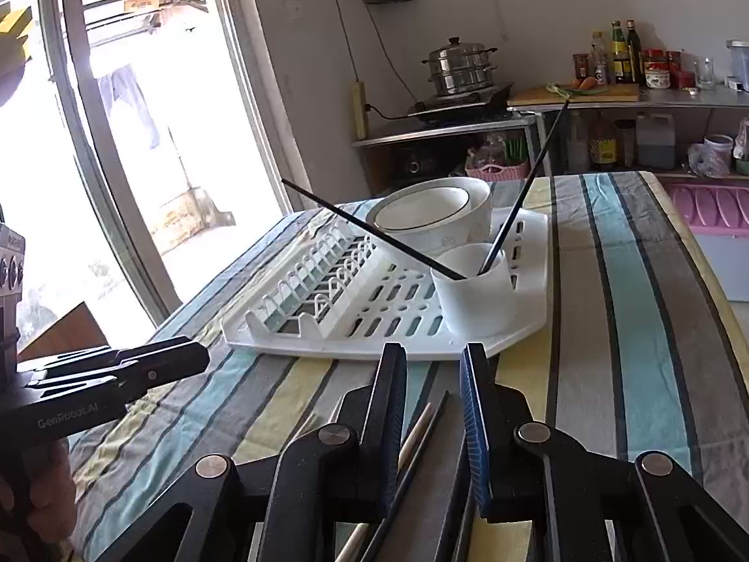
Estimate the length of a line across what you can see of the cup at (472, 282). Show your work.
Actual size ≈ 8.8 cm
Opposite edges: (462, 246), (487, 336)
Size in the image = sqrt((487 - 462)^2 + (336 - 246)^2) = 93 px
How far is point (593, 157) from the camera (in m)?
1.492
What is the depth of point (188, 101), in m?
2.538
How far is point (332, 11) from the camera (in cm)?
137.4
